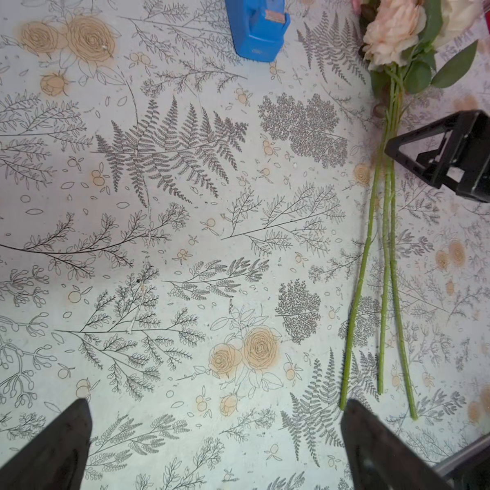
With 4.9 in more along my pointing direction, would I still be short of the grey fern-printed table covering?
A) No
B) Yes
B)
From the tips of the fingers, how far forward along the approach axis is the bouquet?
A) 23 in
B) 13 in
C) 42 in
B)
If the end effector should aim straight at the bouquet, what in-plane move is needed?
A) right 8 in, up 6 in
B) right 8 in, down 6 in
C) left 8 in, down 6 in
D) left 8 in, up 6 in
A)
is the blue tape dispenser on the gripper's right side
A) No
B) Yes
B)
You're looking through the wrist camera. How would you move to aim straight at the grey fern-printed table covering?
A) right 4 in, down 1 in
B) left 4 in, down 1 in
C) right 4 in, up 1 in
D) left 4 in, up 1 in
D)
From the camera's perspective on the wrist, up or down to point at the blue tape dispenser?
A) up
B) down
A)
